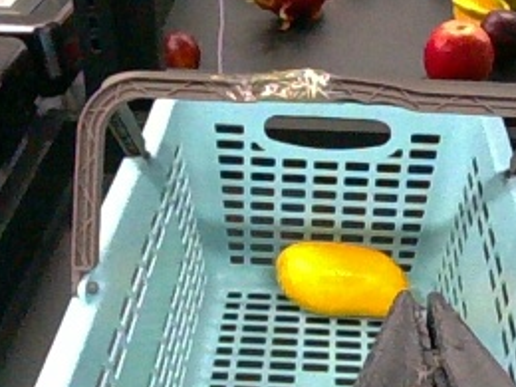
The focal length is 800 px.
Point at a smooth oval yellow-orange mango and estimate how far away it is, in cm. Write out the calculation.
Location: (340, 278)
Edges: (275, 275), (408, 284)
Size in pixels = √((408 - 275)² + (284 - 275)²) = 133 px
True size ≈ 12.0 cm
Distance = focal length · true size / size in pixels = 800 · 12.0 / 133 = 72.2 cm
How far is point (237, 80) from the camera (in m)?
0.455
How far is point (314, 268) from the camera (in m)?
0.707
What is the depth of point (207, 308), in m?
0.727
